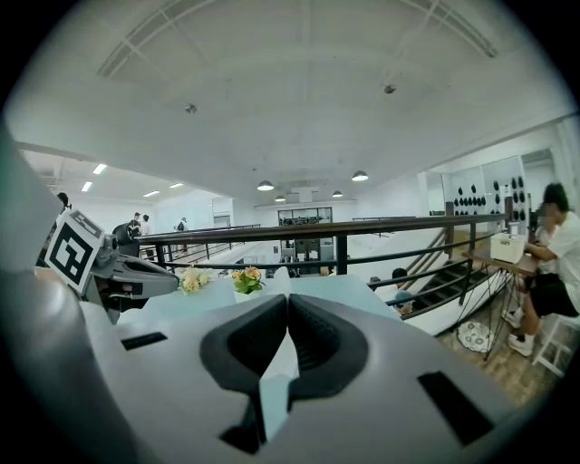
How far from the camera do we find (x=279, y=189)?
6368 mm

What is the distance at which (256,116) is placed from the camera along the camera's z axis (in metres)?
2.514

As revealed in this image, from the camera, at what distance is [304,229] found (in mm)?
734

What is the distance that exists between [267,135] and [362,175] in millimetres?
2949

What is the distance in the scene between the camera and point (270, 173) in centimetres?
519.1

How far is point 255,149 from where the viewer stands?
371.8 cm

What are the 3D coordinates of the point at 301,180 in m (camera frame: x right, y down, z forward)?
(0.478, -2.232, 6.023)

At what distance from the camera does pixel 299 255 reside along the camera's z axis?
7341mm

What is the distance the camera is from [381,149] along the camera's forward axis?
3217 millimetres

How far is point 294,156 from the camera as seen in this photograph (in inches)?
167.25

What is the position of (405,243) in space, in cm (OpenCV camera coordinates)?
(203.9, 24.2, 201.4)

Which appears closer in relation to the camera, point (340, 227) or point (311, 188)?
point (340, 227)

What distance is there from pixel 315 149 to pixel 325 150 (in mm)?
343

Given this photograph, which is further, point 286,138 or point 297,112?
point 286,138

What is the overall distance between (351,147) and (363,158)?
0.759 meters

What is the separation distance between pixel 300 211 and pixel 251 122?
464.5 centimetres

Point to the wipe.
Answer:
(283,277)

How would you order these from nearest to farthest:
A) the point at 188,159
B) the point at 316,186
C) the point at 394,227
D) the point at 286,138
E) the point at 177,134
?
the point at 394,227 → the point at 177,134 → the point at 188,159 → the point at 286,138 → the point at 316,186
